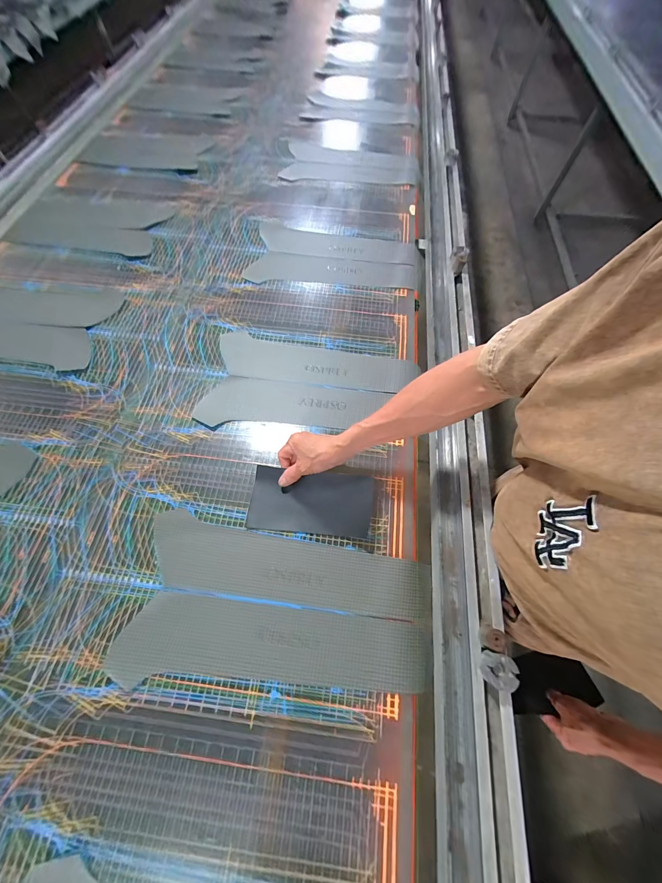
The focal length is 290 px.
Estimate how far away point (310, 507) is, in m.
0.48
